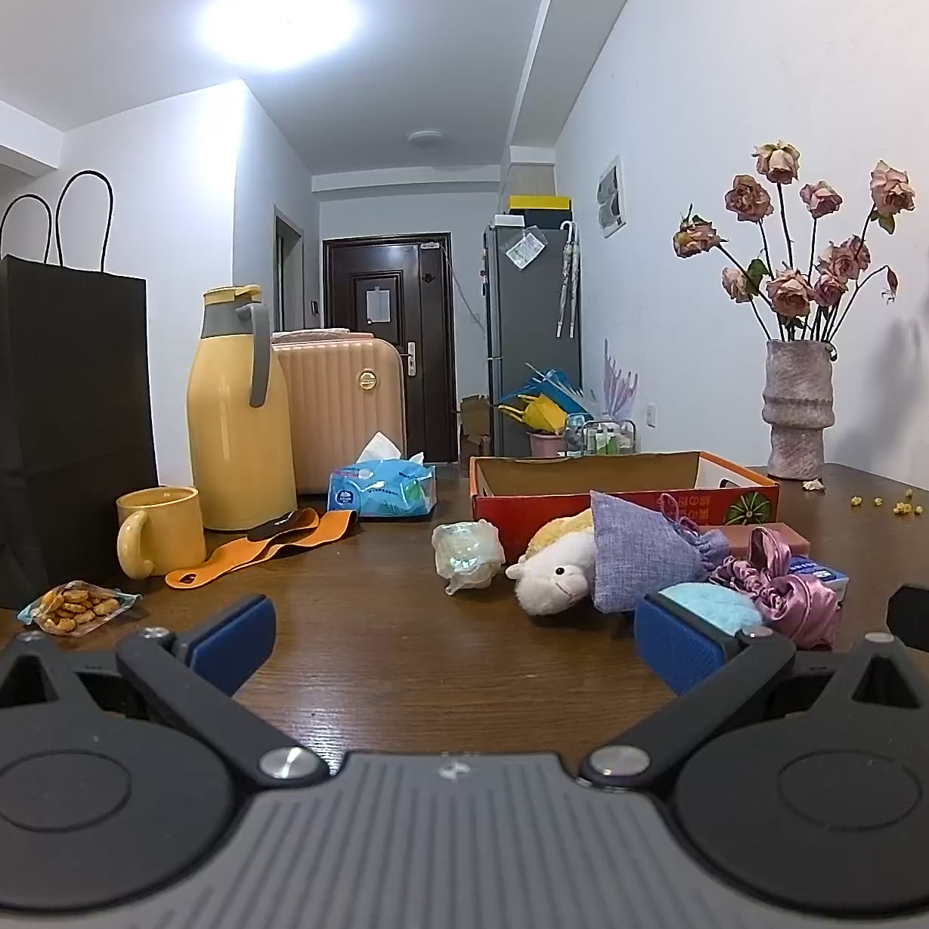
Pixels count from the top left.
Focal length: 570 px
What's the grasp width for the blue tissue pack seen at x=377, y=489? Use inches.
Roughly 3.0 in

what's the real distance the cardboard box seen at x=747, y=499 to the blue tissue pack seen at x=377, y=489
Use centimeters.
Roughly 44.0 cm

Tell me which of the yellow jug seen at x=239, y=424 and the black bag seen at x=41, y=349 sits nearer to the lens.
The black bag

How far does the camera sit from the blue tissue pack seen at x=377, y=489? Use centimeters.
Roughly 71.2 cm

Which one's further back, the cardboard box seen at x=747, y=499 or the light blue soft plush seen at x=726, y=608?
The cardboard box

